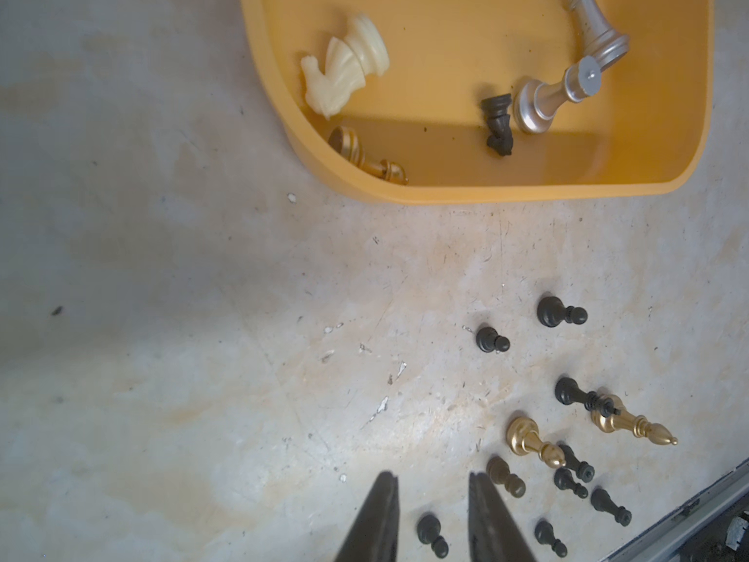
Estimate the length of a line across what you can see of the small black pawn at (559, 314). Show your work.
Actual span ≈ 2.9 cm
Edges: (538, 306), (581, 323)
Span in pixels = √((581 − 538)² + (323 − 306)²) = 46 px
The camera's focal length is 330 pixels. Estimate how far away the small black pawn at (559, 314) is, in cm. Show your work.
Distance = focal length × actual span ÷ span in pixels = 330 × 2.9 ÷ 46 = 20.8 cm
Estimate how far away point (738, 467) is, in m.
0.392
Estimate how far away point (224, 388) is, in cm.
15.3
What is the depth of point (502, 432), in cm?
22.8
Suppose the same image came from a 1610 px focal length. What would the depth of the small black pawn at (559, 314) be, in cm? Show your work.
Distance = focal length × actual span ÷ span in pixels = 1610 × 2.9 ÷ 46 = 101.5 cm
